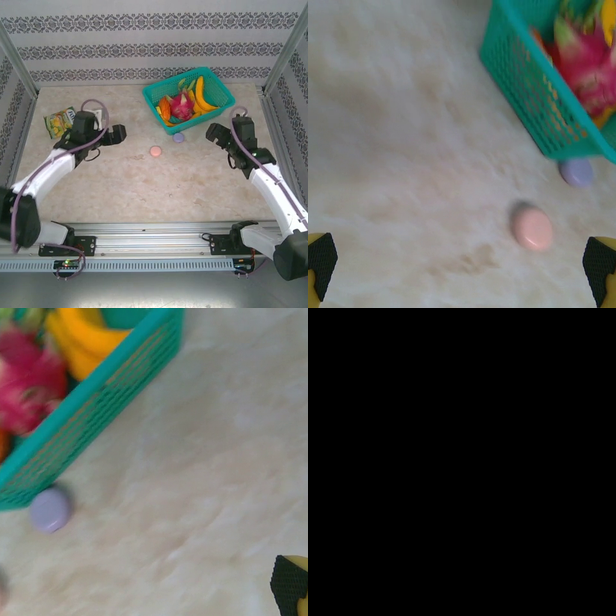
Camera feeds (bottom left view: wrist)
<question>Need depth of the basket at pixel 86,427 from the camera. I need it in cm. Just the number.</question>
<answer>30.6</answer>
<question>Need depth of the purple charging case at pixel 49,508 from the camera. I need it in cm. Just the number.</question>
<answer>31.4</answer>
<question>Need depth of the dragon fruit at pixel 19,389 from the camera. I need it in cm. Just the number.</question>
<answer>28.9</answer>
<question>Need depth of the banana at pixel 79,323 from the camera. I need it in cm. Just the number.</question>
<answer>33.1</answer>
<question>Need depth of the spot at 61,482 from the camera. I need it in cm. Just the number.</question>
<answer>34.6</answer>
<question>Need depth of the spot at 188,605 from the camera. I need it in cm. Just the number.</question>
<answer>26.4</answer>
